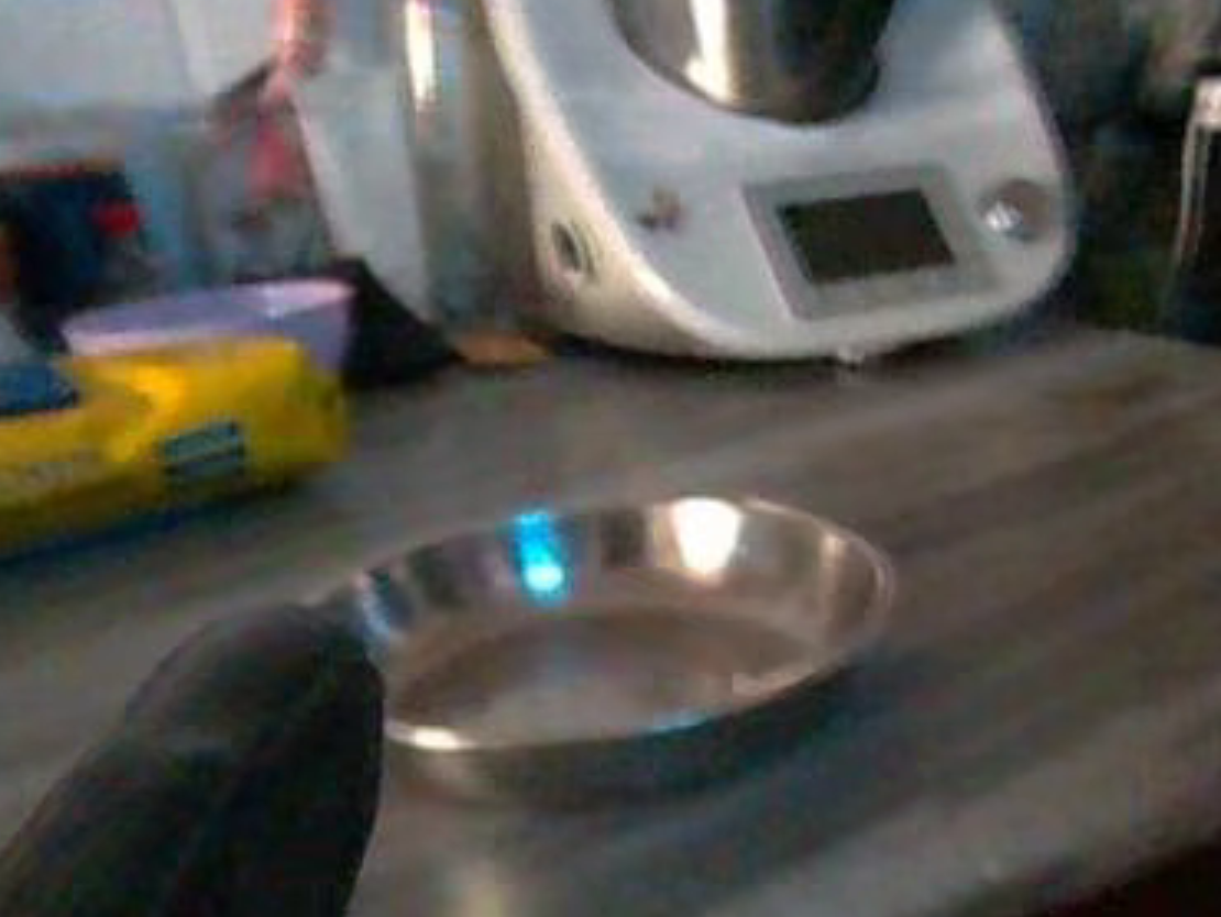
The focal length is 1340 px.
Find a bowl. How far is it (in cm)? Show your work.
Position in the image: (298, 308)
Edges: (101, 309), (348, 327)
Apparent size = sqrt((348 - 101)**2 + (327 - 309)**2) = 248 px
True size ~ 13.3 cm
Depth = focal length * true size / apparent size = 1340 * 13.3 / 248 = 71.9 cm
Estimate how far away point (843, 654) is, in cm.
30.4
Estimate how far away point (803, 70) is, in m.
0.704
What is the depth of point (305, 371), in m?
0.532
